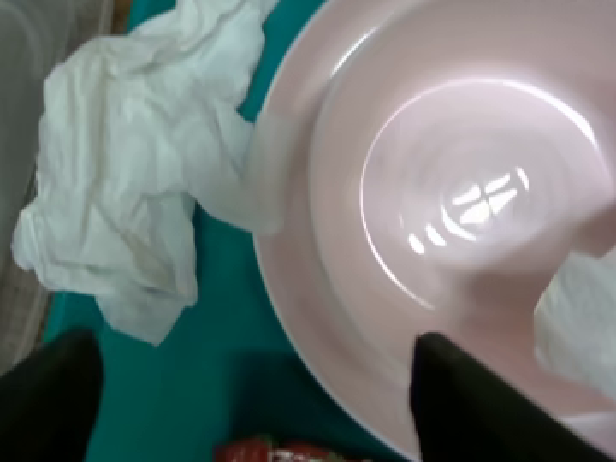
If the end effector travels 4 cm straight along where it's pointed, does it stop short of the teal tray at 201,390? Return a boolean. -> True
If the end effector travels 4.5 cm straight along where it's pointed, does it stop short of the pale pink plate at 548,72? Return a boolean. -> True
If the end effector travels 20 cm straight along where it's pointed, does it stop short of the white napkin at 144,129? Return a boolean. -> False
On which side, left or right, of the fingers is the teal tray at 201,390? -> Left
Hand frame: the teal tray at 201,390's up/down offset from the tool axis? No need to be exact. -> 9 cm down
